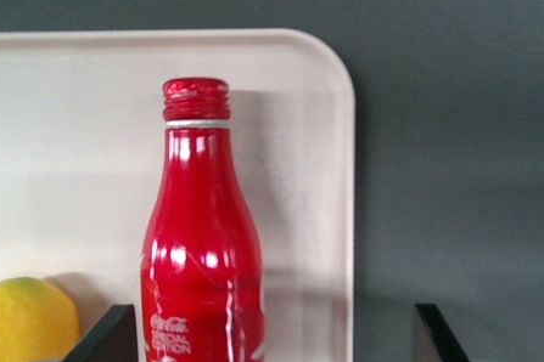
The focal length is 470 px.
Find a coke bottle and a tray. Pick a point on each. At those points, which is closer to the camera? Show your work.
Coke bottle: at (202, 273), depth ~ 17.0 cm
Tray: at (27, 164), depth ~ 23.7 cm
Depths: 17.0 < 23.7
Closer to the camera: coke bottle
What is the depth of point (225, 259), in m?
0.174
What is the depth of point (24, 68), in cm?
23.6
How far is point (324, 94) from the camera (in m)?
0.229
